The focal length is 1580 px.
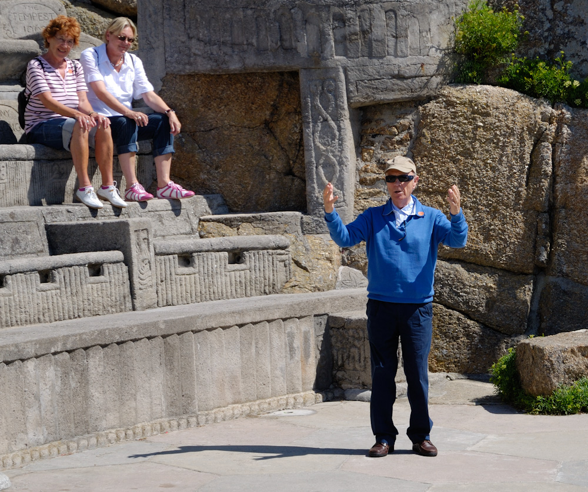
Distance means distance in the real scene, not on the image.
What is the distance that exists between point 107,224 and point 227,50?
286cm

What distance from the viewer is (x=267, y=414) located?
383 inches

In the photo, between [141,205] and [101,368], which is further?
[141,205]

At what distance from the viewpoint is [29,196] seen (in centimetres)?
1067

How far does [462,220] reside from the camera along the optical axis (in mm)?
7489

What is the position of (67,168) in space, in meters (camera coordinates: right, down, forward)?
(-1.58, -0.54, 11.04)

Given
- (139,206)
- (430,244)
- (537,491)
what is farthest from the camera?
(139,206)

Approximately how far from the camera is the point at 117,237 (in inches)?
379

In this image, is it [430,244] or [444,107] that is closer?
[430,244]

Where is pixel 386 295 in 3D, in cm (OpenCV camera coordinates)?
(44, 23, 748)

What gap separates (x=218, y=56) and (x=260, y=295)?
87.4 inches

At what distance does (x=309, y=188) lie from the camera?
12.3 m

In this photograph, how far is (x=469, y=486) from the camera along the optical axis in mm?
6616

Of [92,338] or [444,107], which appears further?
[444,107]

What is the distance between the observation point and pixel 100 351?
8424 millimetres

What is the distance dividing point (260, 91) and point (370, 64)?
1029mm

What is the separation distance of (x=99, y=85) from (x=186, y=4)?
1.46m

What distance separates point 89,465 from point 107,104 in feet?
12.9

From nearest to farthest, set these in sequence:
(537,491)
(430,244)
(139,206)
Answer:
(537,491), (430,244), (139,206)

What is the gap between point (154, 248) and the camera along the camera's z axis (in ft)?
32.6

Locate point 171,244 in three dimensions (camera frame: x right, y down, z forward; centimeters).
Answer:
(-78, -1, 1008)

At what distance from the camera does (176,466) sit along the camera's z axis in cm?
747

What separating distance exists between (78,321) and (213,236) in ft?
9.05
